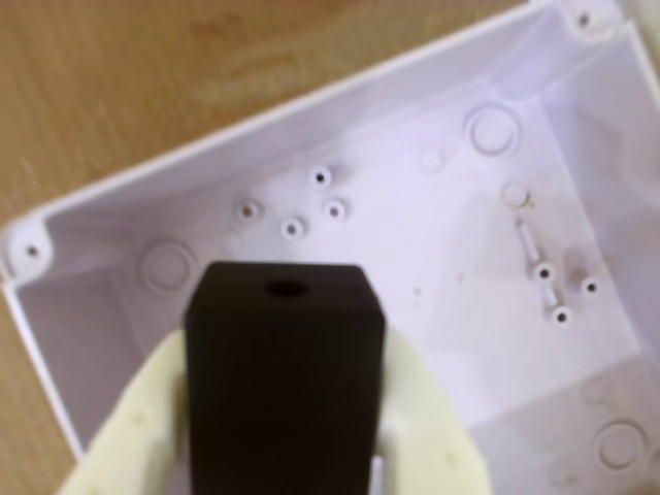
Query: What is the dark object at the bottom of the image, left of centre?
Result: It is a black, block-shaped part with a dark round hole near its top edge, apparently belonging to the gripper.
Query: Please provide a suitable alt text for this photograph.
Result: A close view from above of an open, pale plastic enclosure with small raised posts inside, partly hidden by a black gripper part.
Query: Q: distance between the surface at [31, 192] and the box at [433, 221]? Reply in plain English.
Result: The box at [433, 221] lies at a distance from the surface at [31, 192] of about 9.2 centimetres.
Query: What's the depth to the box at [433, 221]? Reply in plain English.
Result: In camera coordinates, the box at [433, 221] has a depth of 20.4 centimetres.
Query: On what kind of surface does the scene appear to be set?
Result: A brown, wood-like surface
